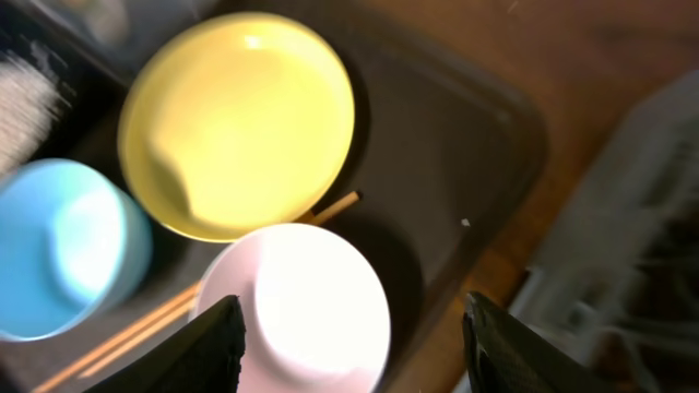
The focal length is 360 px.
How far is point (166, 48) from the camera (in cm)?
28.8
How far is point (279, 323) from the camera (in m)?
0.244
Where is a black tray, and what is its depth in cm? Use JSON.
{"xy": [448, 153], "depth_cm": 26.0}
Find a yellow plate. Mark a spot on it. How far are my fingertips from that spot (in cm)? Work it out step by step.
Where the fingertips would meet: pixel (345, 325), depth ≈ 9.5 cm
Yellow plate: pixel (236, 124), depth ≈ 28.3 cm
Forward = object depth − fingertip depth = 28.3 − 9.5 = 18.8 cm
Right of the fingertips ≈ -8.8 cm
Down from the fingertips ≈ -9.1 cm
Total distance = √(forward² + right² + down²) = √(18.8² + (-8.8)² + (-9.1)²) = 22.7 cm
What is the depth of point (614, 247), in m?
0.176
